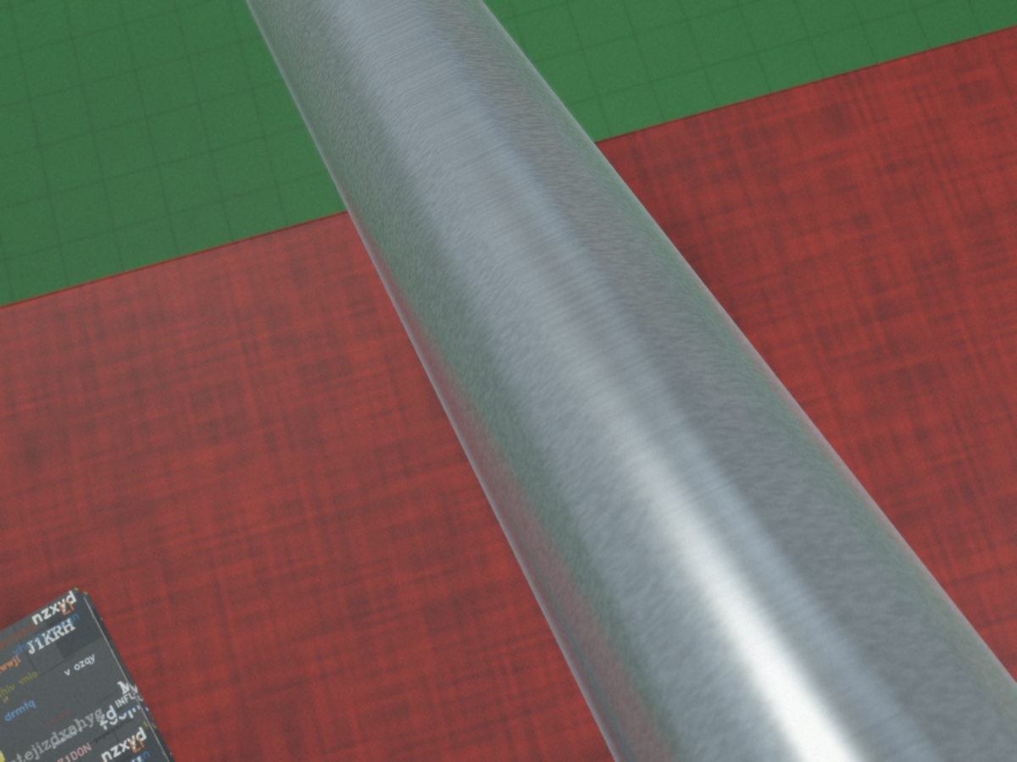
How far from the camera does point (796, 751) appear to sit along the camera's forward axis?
14.6cm

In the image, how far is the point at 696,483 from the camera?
173mm

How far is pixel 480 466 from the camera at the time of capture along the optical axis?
20.9cm

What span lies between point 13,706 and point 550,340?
1.115ft

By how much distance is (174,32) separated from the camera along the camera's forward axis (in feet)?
4.224

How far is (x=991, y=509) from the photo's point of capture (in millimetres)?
488

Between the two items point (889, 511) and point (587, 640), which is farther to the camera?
point (889, 511)

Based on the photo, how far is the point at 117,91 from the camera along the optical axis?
127.4cm

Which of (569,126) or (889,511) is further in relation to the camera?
(889,511)

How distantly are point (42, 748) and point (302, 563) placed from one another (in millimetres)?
101

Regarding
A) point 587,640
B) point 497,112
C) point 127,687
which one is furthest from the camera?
point 127,687

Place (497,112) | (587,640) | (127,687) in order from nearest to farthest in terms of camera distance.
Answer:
(587,640), (497,112), (127,687)

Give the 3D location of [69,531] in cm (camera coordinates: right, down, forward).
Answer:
(-15.0, 5.1, 49.9)

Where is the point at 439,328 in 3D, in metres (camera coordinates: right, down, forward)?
(-0.010, -0.008, 0.220)

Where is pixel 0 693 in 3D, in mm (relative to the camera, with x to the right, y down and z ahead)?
(-165, 102, 475)

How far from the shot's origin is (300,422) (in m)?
0.507

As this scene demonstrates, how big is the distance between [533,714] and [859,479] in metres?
0.135

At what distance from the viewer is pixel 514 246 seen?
214mm

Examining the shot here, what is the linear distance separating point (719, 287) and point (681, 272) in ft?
0.999

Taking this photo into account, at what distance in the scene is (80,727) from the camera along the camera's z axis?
1.543 ft

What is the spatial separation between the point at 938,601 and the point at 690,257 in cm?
36.0

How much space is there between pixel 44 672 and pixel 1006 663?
12.31 inches

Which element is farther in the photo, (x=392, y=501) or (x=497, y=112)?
(x=392, y=501)
